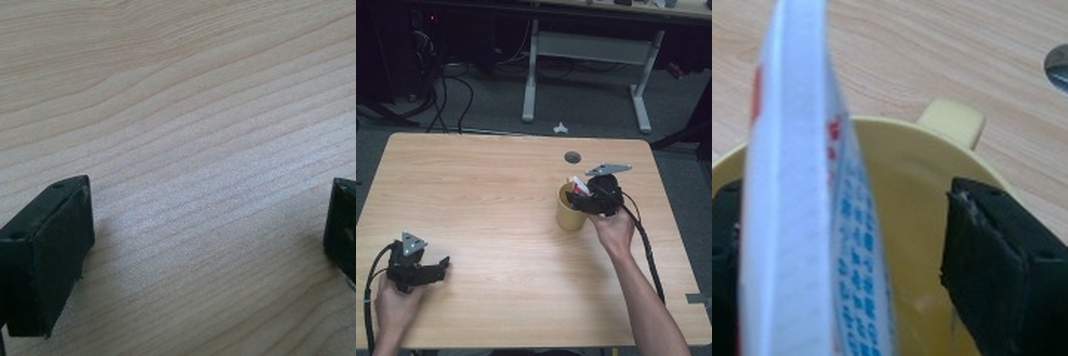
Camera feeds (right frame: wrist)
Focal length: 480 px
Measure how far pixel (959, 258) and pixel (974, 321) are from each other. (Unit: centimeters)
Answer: about 1.2 cm
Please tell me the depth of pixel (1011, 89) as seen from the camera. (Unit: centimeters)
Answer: about 27.6 cm
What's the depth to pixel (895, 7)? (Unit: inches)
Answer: about 12.2 in
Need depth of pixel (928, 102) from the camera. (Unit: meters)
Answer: about 0.265 m
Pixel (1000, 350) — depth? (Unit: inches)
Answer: about 3.2 in
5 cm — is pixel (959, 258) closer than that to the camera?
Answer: nope
